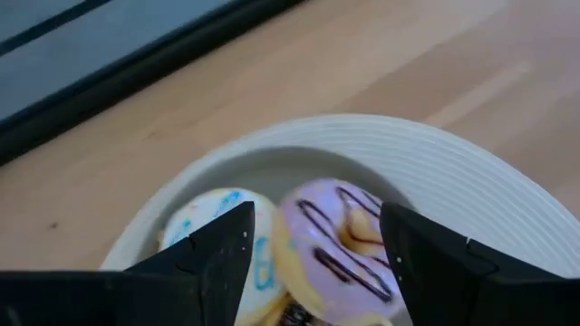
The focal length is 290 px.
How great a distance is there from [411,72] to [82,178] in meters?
0.262

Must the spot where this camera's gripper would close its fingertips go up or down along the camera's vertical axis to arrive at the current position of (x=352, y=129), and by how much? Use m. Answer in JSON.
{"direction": "up", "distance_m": 0.046}

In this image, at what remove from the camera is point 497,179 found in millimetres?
203

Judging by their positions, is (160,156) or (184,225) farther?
(160,156)

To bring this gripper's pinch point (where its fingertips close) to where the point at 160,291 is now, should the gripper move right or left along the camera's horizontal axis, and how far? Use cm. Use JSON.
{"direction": "left", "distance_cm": 2.8}

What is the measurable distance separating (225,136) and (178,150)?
36 mm

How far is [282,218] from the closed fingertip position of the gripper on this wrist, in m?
0.044

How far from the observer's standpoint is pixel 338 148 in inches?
8.34

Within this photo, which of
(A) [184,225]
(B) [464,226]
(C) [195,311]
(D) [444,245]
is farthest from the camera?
(B) [464,226]

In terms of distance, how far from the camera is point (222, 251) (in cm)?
6.7

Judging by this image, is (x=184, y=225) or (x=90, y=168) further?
(x=90, y=168)

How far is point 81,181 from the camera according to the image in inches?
8.34

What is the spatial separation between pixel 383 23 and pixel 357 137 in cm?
10.8

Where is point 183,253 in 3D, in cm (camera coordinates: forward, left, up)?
(6.5, 2.4, -1.9)

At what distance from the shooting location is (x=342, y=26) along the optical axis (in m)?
0.245

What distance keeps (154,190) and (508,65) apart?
288 mm

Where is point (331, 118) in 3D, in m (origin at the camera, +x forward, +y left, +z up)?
(0.220, -0.029, 0.036)

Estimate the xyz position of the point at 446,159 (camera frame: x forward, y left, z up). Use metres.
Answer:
(0.208, -0.109, 0.004)

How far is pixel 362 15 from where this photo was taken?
0.248m

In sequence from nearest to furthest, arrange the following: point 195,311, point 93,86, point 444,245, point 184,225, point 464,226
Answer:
point 195,311
point 444,245
point 184,225
point 464,226
point 93,86

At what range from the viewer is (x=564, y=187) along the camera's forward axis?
0.201 metres

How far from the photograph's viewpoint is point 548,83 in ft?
0.738

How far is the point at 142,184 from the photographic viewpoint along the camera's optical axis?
0.210 metres

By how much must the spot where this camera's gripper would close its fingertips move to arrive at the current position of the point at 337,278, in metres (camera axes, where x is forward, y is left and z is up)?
(0.021, -0.010, -0.031)

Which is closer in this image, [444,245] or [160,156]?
[444,245]

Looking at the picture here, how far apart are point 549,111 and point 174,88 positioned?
0.288 metres

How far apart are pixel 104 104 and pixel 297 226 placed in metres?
0.186
